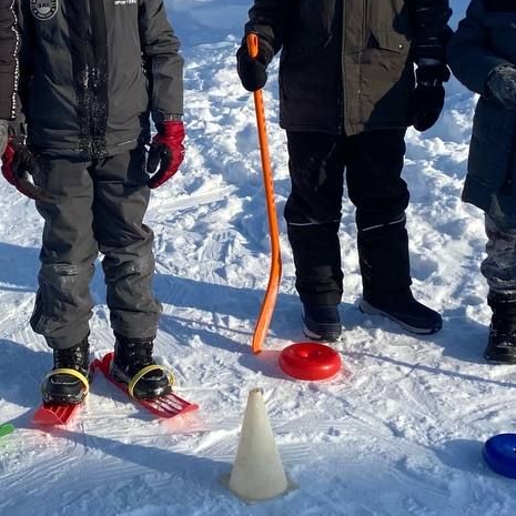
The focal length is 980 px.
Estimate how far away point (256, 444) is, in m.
2.637
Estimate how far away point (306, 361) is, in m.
3.326
